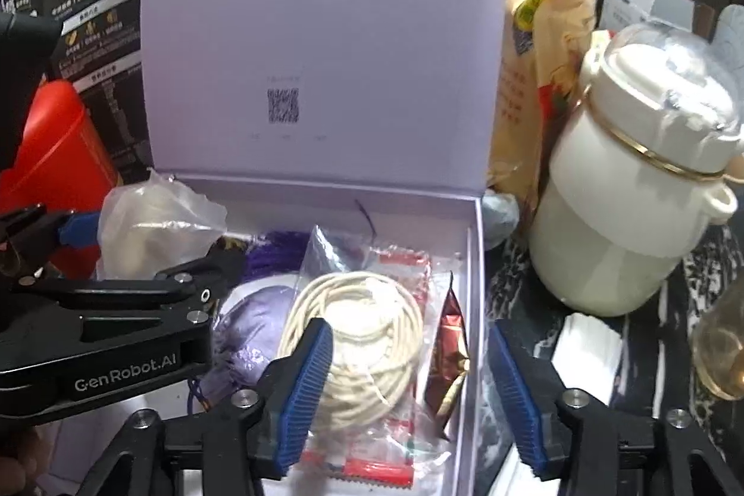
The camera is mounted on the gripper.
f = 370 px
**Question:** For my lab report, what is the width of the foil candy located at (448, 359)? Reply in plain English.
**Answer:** Approximately 1.7 centimetres.

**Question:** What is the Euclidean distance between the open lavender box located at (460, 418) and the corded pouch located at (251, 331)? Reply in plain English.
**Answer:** I get 10.7 centimetres.

